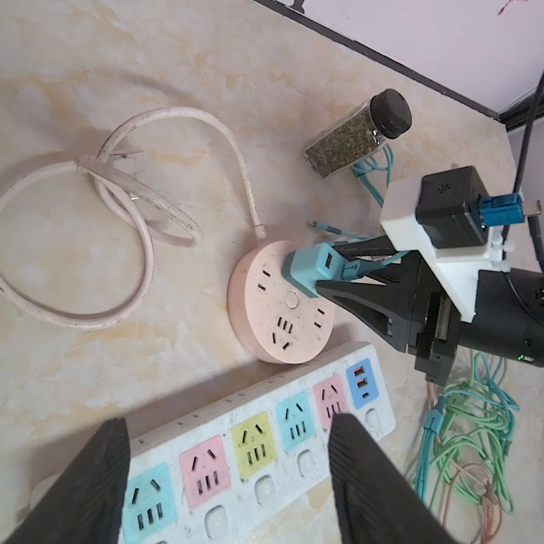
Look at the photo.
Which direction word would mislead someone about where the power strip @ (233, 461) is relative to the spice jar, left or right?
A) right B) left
A
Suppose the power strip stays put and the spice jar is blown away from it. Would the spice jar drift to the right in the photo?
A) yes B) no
A
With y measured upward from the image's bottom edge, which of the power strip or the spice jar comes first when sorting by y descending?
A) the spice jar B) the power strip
A
